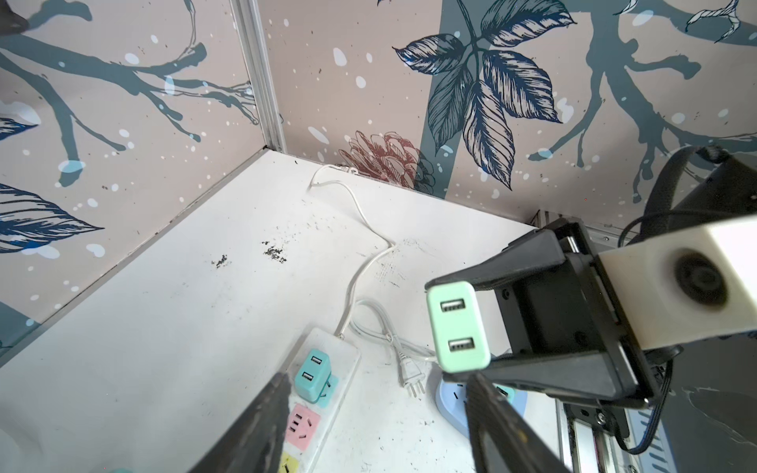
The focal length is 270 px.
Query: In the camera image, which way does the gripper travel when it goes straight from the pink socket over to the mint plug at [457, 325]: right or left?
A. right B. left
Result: A. right
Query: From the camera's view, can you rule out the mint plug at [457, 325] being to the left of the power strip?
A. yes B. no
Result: A. yes
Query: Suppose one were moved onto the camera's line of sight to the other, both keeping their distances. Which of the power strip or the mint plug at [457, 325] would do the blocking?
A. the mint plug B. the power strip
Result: A. the mint plug
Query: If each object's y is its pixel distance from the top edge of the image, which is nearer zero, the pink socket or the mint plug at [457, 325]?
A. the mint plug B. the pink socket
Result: A. the mint plug
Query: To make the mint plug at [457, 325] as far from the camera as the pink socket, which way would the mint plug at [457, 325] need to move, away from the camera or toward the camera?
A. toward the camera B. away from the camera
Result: B. away from the camera
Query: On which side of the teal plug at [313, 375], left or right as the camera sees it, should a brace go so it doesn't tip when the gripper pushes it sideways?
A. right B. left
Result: B. left
